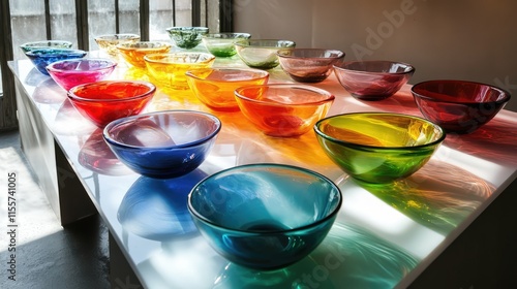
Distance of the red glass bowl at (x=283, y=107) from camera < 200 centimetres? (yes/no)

yes

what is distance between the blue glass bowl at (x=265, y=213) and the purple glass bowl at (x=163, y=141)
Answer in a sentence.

Going straight from the blue glass bowl at (x=265, y=213) to the purple glass bowl at (x=163, y=141) covers 25.1 centimetres.

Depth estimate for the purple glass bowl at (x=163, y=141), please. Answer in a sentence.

The purple glass bowl at (x=163, y=141) is at a depth of 103.4 centimetres.

